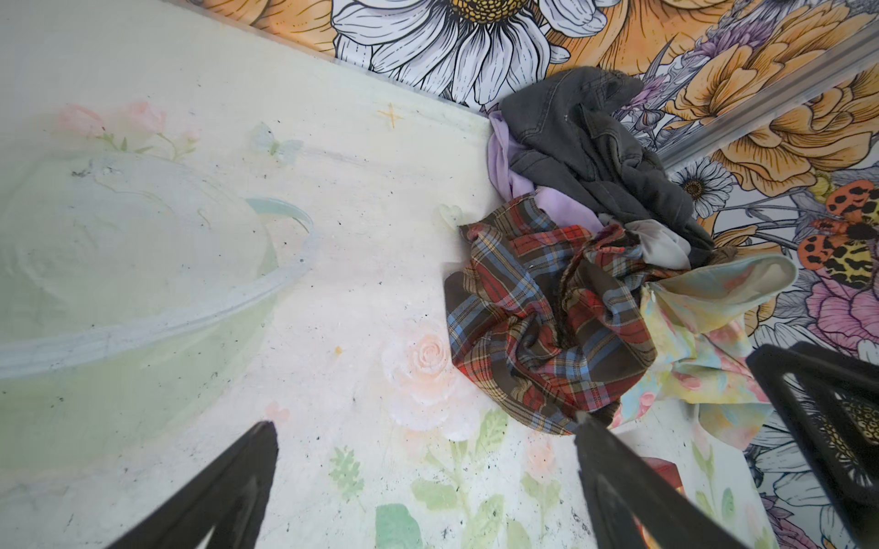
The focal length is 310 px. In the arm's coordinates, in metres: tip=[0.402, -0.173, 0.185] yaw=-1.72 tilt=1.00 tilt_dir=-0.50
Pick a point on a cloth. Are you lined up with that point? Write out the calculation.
Cloth: at (581, 157)
Going straight down, the gripper lands at: (318, 431)
Gap right in the image ~ 0.281 m
Gap up in the image ~ 0.302 m
Image right, in the arm's axes = (cos(yaw), sin(yaw)) = (cos(-1.72), sin(-1.72)) = (-0.149, -0.989)
Image up, in the arm's axes = (-sin(yaw), cos(yaw)) = (0.989, -0.149)
Move = gap right * image right + gap up * image up = 0.281 * (-0.149, -0.989) + 0.302 * (0.989, -0.149) = (0.257, -0.323) m
Target = tip + move = (0.402, -0.173) + (0.257, -0.323) = (0.659, -0.496) m
Distance to move = sqrt(0.257**2 + (-0.323)**2) = 0.413 m
Lined up (within 0.02 m)? 0.413 >= 0.02, so no
